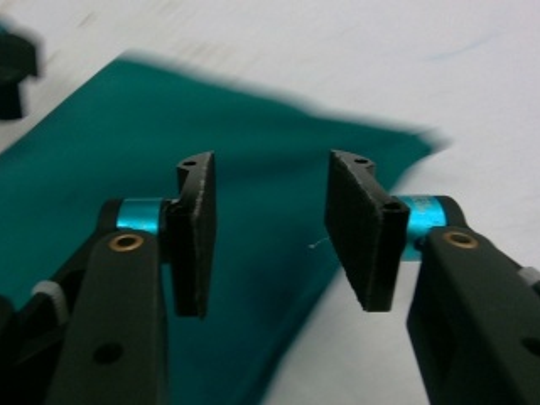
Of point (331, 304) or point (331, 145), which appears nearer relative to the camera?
point (331, 304)

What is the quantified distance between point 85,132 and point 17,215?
63mm

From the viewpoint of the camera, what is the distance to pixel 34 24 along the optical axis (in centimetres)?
32.5

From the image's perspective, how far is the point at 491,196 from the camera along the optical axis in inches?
6.40

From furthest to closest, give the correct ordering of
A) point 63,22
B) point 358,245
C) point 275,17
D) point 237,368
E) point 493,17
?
point 63,22, point 275,17, point 493,17, point 237,368, point 358,245

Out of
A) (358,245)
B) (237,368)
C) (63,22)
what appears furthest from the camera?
(63,22)

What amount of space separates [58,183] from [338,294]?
0.162 meters

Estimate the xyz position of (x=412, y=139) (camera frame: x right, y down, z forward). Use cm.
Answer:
(6.9, -3.1, 18.5)

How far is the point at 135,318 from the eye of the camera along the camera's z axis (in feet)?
0.177

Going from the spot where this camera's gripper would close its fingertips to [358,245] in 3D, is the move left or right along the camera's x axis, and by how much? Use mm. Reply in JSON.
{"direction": "right", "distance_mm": 22}

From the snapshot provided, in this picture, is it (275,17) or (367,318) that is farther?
(275,17)

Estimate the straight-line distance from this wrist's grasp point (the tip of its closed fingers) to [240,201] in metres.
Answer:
0.068

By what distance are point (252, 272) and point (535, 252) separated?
0.362ft

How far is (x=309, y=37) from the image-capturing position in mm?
240

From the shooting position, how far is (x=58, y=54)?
0.288 m

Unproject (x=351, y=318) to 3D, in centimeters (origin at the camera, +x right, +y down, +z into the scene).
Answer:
(3.1, 4.5, 14.5)

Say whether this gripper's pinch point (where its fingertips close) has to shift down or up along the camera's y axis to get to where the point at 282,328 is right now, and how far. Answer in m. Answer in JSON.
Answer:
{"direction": "down", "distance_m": 0.044}

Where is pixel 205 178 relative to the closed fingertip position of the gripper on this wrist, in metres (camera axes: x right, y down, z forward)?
(-0.017, -0.013, -0.017)

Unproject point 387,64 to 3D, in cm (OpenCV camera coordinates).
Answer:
(6.7, -7.9, 21.5)

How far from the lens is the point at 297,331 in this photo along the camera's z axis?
0.145m

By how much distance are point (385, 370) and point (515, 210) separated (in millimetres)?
86

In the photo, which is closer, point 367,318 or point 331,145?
point 367,318

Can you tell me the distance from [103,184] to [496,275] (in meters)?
0.185

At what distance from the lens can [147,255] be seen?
0.068 m

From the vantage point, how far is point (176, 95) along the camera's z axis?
22.8cm

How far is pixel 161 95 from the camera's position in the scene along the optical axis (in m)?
0.230

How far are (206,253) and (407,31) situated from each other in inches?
8.02
